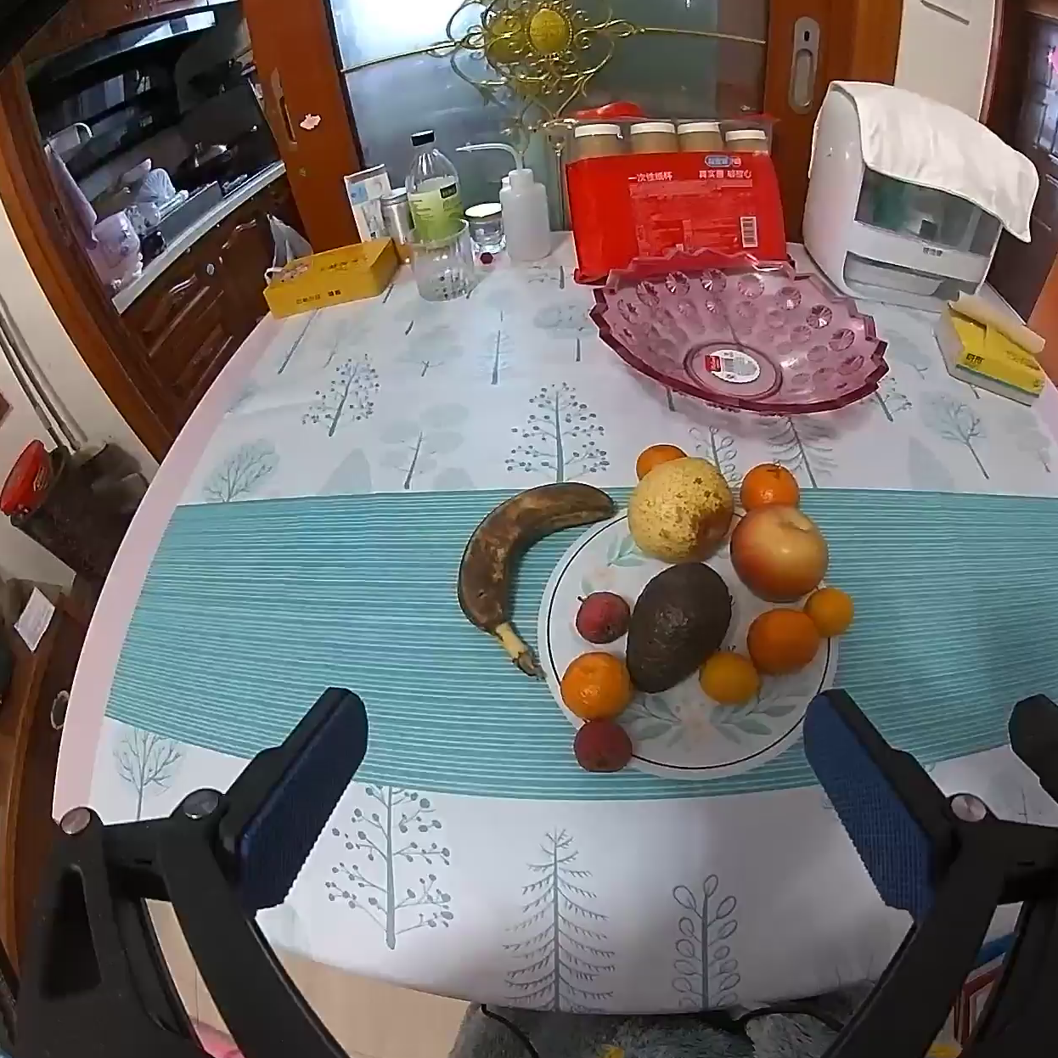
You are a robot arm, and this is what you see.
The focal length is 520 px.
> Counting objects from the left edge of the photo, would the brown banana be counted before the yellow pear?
Yes
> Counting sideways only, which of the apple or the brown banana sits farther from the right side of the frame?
The brown banana
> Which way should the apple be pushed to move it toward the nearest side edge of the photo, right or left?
Right
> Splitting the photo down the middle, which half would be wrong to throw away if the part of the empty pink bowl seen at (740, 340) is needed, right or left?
Right
